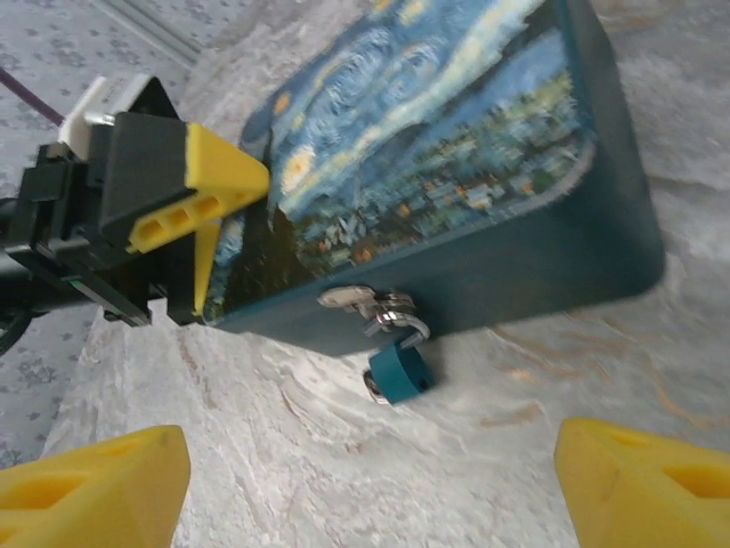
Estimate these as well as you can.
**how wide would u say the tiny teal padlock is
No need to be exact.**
22 millimeters.

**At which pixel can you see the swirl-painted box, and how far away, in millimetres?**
456,150, 125 millimeters

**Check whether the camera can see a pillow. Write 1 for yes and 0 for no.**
0

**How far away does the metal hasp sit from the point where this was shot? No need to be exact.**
151 millimeters.

